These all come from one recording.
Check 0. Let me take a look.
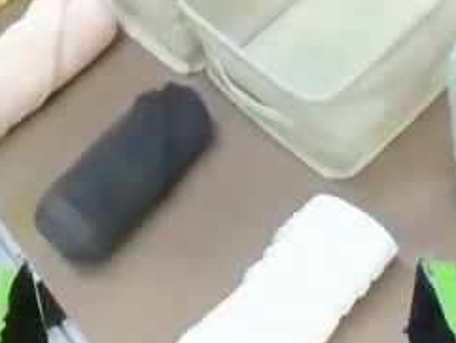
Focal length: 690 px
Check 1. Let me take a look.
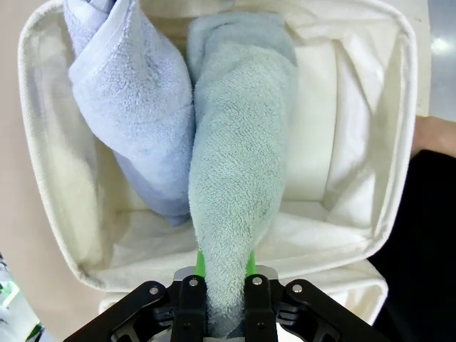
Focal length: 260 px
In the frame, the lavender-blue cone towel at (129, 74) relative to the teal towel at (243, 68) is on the left.
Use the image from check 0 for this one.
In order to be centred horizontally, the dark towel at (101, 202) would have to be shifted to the right.
